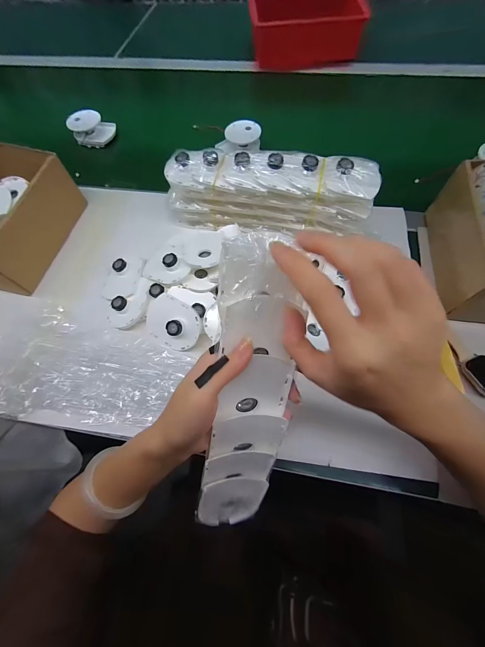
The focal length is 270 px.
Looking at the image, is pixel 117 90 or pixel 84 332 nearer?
pixel 84 332

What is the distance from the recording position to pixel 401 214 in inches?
16.27

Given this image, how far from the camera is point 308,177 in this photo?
1.063 feet

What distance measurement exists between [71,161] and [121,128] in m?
0.431

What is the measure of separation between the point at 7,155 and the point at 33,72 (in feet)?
5.209

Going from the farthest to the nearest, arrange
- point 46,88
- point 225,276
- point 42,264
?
point 46,88, point 42,264, point 225,276

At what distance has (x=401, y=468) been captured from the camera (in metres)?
0.289

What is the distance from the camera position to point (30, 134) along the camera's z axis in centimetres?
152.9

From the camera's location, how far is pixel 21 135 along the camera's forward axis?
1477 mm

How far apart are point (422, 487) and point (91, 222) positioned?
580 mm

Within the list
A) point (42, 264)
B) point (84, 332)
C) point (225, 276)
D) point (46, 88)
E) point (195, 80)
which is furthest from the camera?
point (195, 80)

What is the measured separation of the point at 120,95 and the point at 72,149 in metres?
0.480

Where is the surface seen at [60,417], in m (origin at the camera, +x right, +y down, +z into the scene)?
(-0.216, 0.112, 0.322)

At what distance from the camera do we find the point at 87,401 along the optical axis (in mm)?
318

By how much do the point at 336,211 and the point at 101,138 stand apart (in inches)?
19.44

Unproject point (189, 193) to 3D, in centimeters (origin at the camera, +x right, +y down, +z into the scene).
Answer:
(-7.3, -17.9, 37.2)

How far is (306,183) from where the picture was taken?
1.063 feet

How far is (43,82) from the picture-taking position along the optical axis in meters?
1.509

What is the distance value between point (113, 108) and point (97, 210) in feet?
6.335

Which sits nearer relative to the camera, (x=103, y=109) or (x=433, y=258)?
(x=433, y=258)

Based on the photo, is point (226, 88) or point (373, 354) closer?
point (373, 354)

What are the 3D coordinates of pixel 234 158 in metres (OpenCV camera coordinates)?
(-0.010, -0.204, 0.337)

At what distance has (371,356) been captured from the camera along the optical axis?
134 mm
